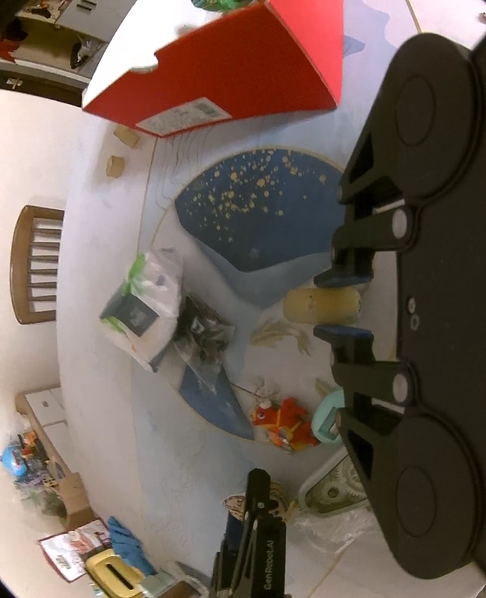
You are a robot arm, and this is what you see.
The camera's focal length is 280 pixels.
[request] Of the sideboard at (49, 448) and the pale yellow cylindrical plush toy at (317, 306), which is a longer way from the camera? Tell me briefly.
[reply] The sideboard is more distant.
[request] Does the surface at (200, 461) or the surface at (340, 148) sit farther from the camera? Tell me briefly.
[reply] Probably the surface at (200, 461).
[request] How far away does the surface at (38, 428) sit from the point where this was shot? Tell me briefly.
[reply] It's 27.2 in away.
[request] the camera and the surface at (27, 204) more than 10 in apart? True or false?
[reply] True
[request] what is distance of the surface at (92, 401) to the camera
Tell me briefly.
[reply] 15.6 in.
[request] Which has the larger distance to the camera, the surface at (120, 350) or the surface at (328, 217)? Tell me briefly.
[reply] the surface at (120, 350)
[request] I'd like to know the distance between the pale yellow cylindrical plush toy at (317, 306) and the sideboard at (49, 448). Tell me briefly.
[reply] My estimate is 38.8 in.
